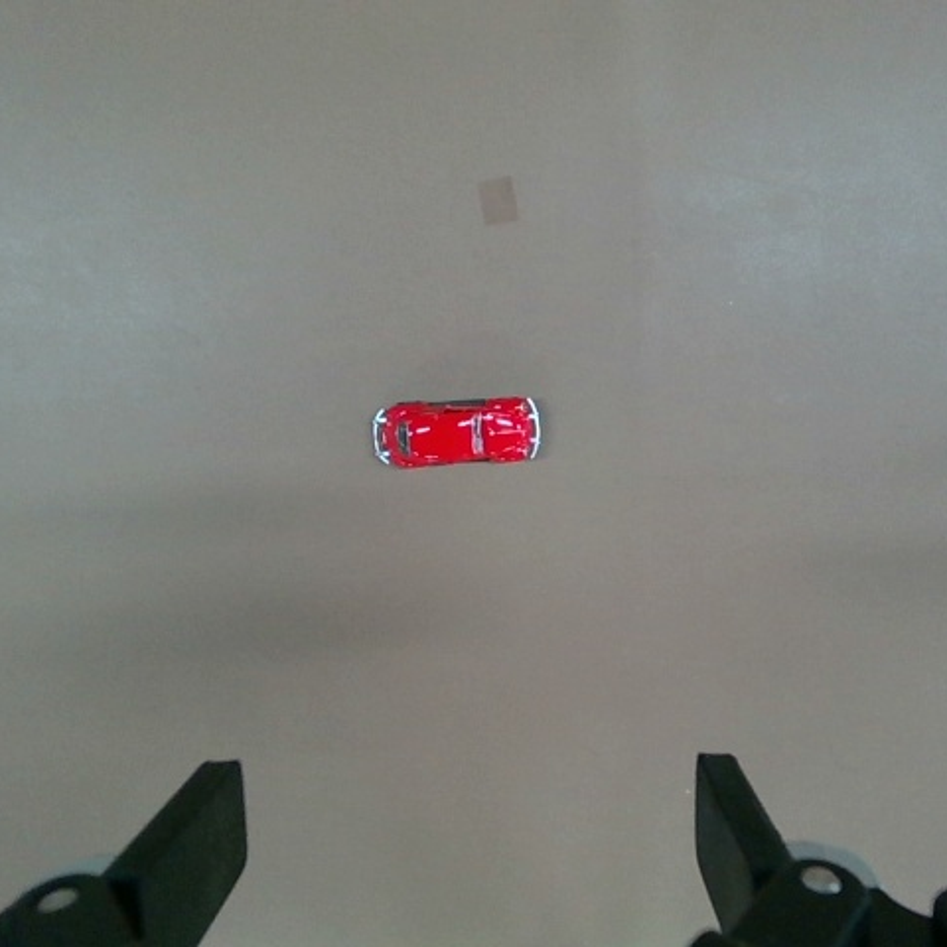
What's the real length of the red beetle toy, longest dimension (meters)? 0.119 meters
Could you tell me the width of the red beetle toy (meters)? 0.041 meters
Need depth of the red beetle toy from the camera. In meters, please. 0.526 meters
